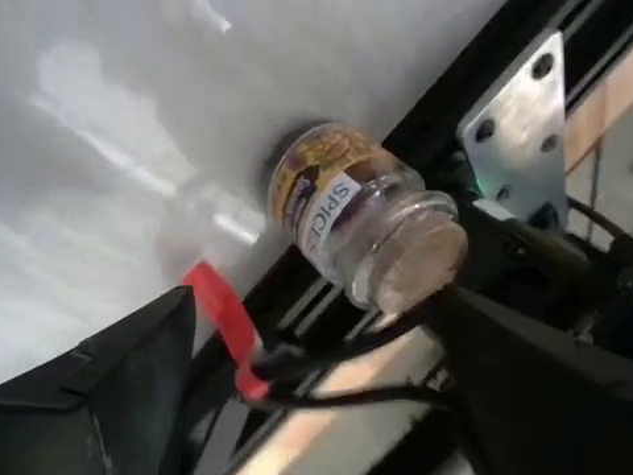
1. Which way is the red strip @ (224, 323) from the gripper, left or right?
Should be left.
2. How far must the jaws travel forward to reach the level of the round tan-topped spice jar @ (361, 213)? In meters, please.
Close to 0.009 meters.
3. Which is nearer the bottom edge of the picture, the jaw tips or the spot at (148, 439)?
The spot at (148, 439) is nearer the bottom of the picture than the jaw tips.
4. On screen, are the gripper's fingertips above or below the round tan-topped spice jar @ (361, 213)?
The gripper's fingertips appear below the round tan-topped spice jar @ (361, 213) in the image.
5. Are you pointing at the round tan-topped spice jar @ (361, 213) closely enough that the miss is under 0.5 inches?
No
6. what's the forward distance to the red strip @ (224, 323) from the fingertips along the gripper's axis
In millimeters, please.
Around 20 millimeters to go.
